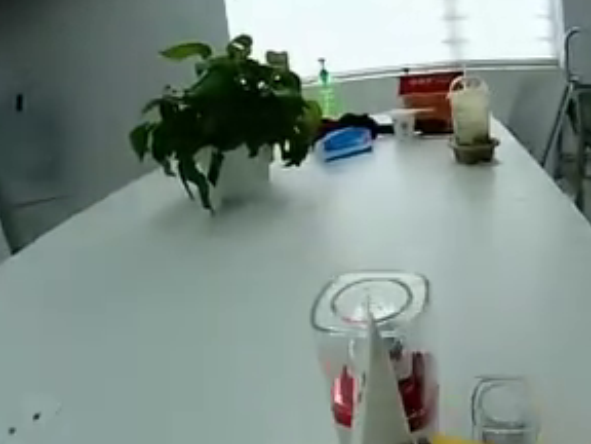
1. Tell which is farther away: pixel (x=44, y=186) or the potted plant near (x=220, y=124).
pixel (x=44, y=186)
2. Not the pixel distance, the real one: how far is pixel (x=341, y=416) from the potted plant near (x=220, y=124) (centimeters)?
roughly 68.0 cm
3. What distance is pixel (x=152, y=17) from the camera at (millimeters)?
roughly 2347 mm
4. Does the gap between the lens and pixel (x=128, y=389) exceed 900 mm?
no
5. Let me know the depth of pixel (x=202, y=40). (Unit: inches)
roughly 91.7 in
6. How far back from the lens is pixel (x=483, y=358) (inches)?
roughly 12.8 in
